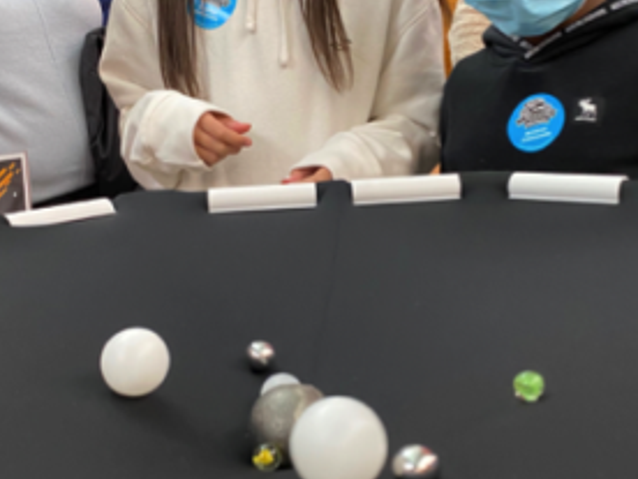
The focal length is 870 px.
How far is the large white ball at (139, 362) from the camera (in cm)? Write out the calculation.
Edges: (99, 362), (170, 362)
Real span ≈ 4.5 cm
Apparent span = 170 - 99 = 71 px
Depth = focal length · real span / apparent span = 870 · 4.5 / 71 = 55.1 cm
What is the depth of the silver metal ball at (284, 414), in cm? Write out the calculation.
Edges: (299, 383), (259, 444)
Real span ≈ 4.2 cm
Apparent span = √((299 - 259)² + (444 - 383)²) = 73 px
Depth = focal length · real span / apparent span = 870 · 4.2 / 73 = 50.1 cm
